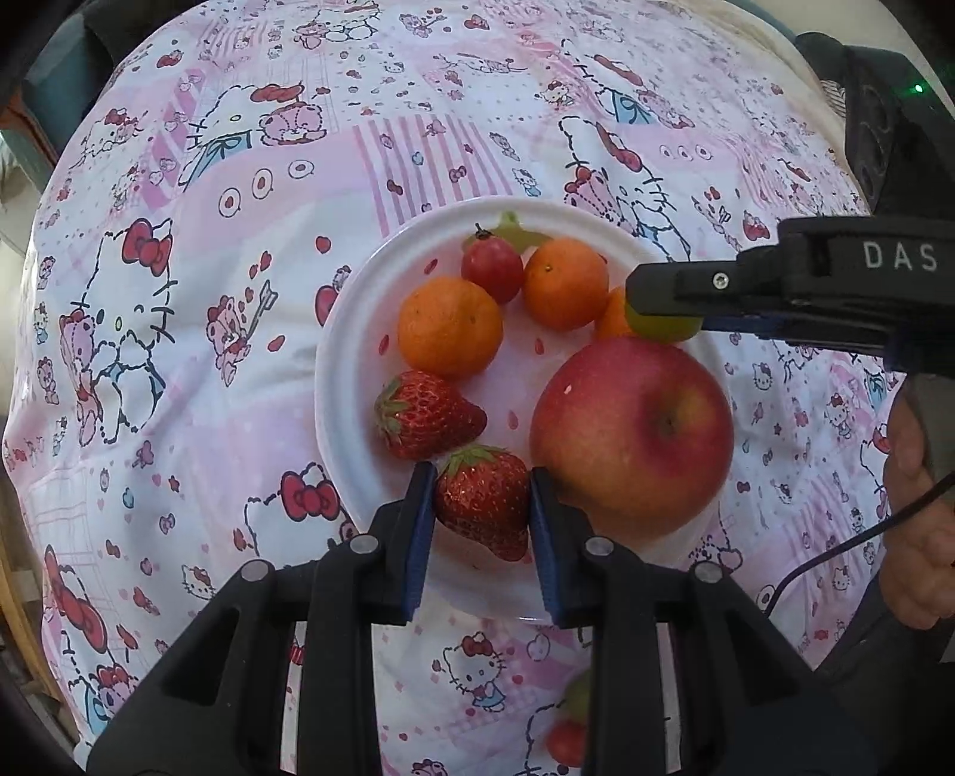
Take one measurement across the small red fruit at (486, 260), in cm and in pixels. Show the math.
True span ≈ 3.1 cm
Endpoints: (467, 246), (521, 287)
Span in the image = √((521 − 467)² + (287 − 246)²) = 68 px
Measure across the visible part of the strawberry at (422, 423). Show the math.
True span ≈ 3.4 cm
Endpoints: (395, 457), (453, 386)
Span in the image = √((453 − 395)² + (457 − 386)²) = 92 px
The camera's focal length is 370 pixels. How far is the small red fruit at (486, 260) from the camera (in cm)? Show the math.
Depth = focal length × true span ÷ span in the image = 370 × 3.1 ÷ 68 = 16.9 cm
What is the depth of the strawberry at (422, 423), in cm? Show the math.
Depth = focal length × true span ÷ span in the image = 370 × 3.4 ÷ 92 = 13.7 cm
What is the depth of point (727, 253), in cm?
20.9
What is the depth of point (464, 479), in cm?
10.8
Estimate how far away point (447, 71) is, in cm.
21.6
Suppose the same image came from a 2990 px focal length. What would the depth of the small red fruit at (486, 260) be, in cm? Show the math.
Depth = focal length × true span ÷ span in the image = 2990 × 3.1 ÷ 68 = 136.3 cm
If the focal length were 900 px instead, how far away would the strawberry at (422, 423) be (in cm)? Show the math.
Depth = focal length × true span ÷ span in the image = 900 × 3.4 ÷ 92 = 33.3 cm
